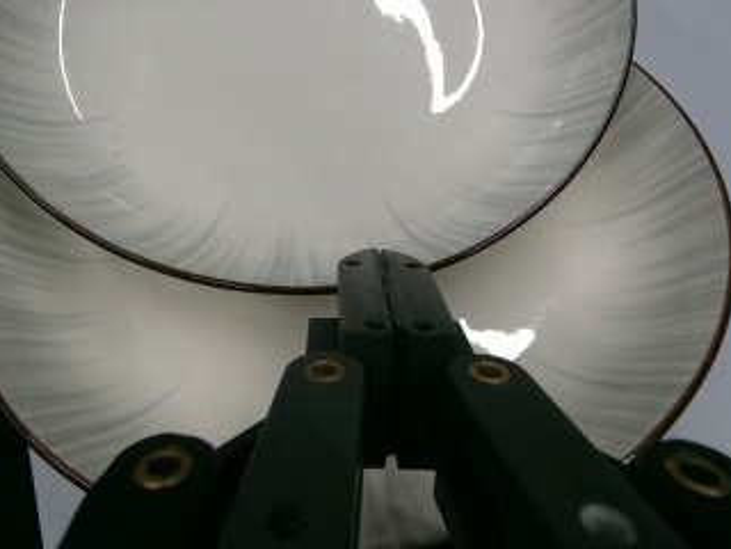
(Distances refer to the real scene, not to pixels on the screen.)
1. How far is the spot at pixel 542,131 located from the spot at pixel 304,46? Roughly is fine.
82 mm
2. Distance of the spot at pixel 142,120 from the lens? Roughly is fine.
147 mm
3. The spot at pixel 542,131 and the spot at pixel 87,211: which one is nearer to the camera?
the spot at pixel 87,211
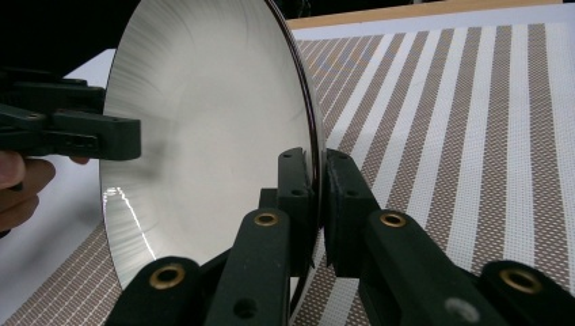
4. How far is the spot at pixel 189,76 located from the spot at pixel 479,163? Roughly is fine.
175 mm
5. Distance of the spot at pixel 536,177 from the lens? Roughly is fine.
154 mm
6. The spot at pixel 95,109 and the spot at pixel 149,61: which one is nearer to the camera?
the spot at pixel 149,61
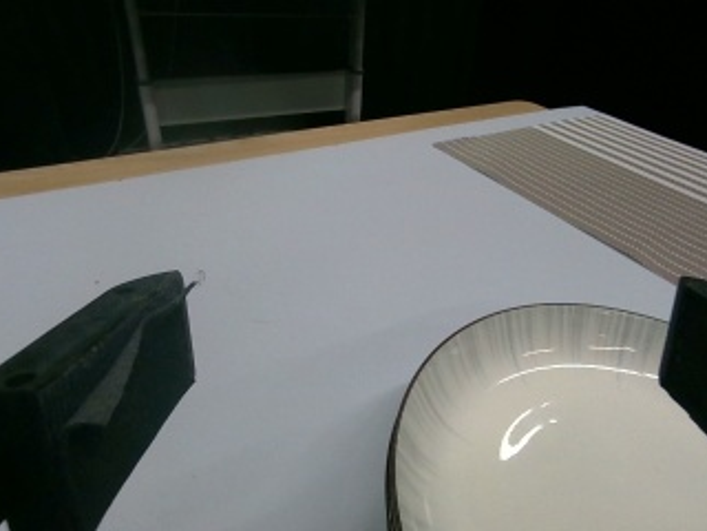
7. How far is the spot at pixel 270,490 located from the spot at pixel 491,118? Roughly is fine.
519 mm
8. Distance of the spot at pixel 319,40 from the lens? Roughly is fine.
1711 mm
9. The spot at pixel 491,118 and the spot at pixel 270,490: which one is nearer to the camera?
the spot at pixel 270,490
